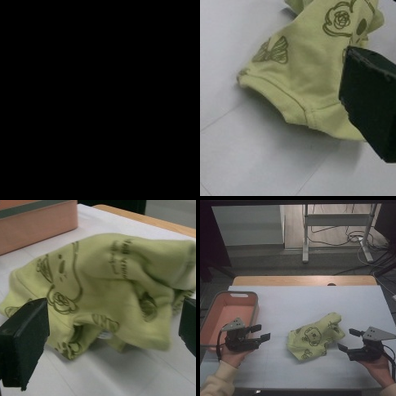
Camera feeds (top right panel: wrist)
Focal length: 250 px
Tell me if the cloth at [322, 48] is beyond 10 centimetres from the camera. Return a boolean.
True

